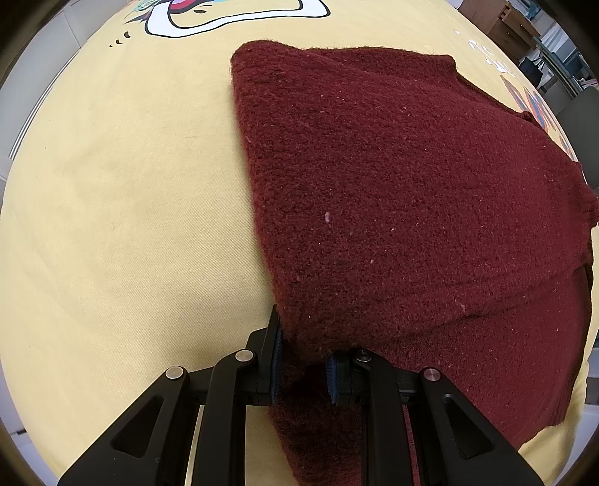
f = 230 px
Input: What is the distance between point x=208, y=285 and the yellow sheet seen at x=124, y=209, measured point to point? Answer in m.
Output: Somewhere around 0.070 m.
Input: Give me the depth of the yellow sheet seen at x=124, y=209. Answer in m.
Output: It's about 0.102 m away.
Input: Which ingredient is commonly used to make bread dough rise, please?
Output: Yeast
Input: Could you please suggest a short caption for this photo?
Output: Gripper holding folded dark red fabric
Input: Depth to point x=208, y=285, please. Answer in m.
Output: It's about 0.103 m away.
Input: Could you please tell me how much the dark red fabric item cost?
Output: I'm sorry, but the photo can't tell me what it cost.
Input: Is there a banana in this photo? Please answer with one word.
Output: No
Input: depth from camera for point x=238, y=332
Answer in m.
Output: Its depth is about 0.102 m.
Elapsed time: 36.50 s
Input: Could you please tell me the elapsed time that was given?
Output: 36.50 s
